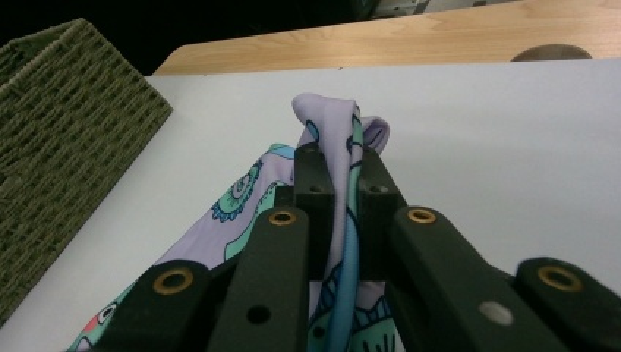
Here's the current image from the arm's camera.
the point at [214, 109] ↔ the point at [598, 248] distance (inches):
12.7
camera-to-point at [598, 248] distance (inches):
5.2
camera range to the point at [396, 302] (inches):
3.0
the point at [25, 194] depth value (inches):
11.0
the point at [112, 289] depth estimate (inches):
9.8
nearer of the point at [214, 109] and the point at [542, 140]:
point at [542, 140]
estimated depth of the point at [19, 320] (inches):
10.8
